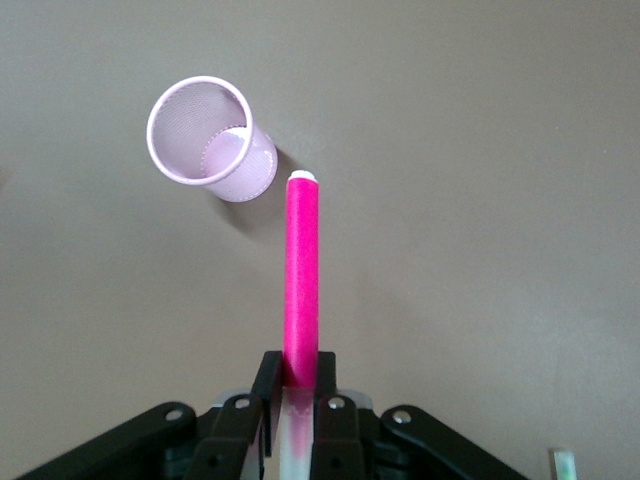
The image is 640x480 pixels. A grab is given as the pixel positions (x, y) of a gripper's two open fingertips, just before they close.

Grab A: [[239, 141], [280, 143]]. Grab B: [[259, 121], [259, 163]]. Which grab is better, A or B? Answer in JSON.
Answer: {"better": "A", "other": "too_narrow"}

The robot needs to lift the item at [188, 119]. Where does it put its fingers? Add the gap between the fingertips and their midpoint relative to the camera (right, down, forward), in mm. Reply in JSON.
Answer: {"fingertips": [[227, 153], [237, 214]], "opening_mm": 55, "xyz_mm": [-78, -52, 334]}

